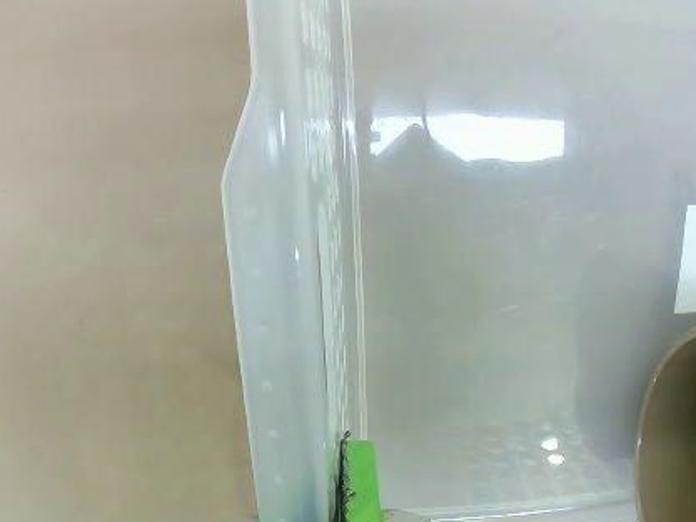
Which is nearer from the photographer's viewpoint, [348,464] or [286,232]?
[286,232]

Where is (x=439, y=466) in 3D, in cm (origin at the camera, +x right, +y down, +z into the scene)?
(3.1, 6.8, 19.1)

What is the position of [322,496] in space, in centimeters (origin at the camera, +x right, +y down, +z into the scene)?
(-0.4, 4.4, 10.8)

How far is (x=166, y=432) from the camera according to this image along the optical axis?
201 mm

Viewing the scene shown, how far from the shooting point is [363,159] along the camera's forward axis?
0.545 feet

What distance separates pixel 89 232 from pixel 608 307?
0.165 metres

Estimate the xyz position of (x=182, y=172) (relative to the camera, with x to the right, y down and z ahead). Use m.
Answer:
(-0.050, -0.027, 0.177)

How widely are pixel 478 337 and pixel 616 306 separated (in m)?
0.045

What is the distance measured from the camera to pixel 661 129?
15.9 centimetres

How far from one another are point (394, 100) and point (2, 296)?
14.9cm

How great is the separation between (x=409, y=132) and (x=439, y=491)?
118 millimetres

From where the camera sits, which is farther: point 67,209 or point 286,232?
point 67,209

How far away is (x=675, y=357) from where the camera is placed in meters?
0.170

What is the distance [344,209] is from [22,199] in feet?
0.355

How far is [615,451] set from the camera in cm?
18.7

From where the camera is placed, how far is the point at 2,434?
20.6 cm

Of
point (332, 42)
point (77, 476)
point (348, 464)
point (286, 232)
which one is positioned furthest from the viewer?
point (77, 476)

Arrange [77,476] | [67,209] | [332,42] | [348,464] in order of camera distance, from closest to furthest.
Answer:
[348,464]
[332,42]
[67,209]
[77,476]

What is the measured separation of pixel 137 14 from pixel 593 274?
15.7 centimetres

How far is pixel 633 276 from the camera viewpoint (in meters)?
0.171

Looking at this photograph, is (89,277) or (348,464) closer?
(348,464)

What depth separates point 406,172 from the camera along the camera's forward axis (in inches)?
6.55

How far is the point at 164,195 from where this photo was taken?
0.589 ft
